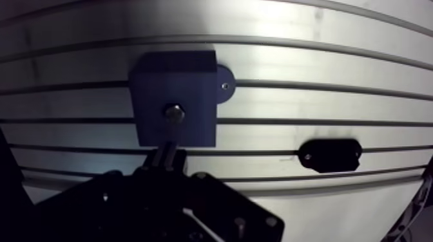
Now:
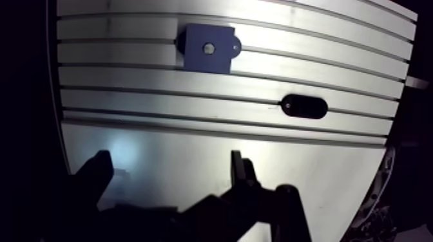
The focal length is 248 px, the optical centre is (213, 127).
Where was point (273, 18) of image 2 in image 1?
[287, 31]
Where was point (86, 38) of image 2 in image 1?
[18, 87]
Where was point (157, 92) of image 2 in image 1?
[120, 151]
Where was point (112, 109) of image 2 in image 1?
[72, 170]
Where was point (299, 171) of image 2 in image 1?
[318, 220]
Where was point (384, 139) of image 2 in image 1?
[423, 169]
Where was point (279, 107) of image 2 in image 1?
[296, 157]
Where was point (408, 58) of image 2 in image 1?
out of view
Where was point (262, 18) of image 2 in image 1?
[268, 31]
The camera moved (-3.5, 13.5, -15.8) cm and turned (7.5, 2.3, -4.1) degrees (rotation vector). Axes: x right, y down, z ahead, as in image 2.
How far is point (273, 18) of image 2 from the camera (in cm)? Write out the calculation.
In image 1: (287, 31)
Lens distortion: too large to triangulate
Estimated depth: about 41.4 cm
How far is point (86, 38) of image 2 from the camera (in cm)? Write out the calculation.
In image 1: (18, 87)
Lens distortion: too large to triangulate
Estimated depth: about 42.1 cm
